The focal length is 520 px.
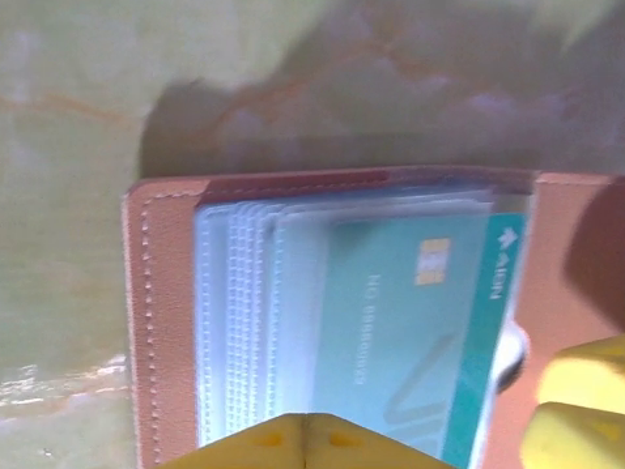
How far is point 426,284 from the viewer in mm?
116

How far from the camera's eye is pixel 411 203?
109mm

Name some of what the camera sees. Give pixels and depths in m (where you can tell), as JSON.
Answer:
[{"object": "teal card", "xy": [404, 328], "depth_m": 0.117}, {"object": "green marbled table", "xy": [5, 119], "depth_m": 0.084}, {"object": "clear sleeves", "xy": [241, 315]}, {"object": "brown card holder", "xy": [161, 328], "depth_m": 0.102}]

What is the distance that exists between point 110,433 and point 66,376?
0.69 inches

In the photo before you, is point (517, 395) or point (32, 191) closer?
point (32, 191)

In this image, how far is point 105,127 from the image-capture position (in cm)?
9.1

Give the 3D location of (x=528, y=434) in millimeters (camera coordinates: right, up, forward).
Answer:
(46, -42, 108)

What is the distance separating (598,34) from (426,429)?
4.62 inches

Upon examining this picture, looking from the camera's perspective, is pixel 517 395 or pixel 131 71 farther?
pixel 517 395

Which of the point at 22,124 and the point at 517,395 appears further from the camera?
the point at 517,395

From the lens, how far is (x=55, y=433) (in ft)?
0.337

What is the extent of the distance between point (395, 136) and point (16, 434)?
0.103 metres

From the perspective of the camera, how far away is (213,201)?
98 mm

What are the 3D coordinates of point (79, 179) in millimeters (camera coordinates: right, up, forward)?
(-42, 10, 92)

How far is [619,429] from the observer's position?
0.095 meters

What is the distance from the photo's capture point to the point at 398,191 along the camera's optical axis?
0.370ft

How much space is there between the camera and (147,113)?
9.4 centimetres

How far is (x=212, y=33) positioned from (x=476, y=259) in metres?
0.076
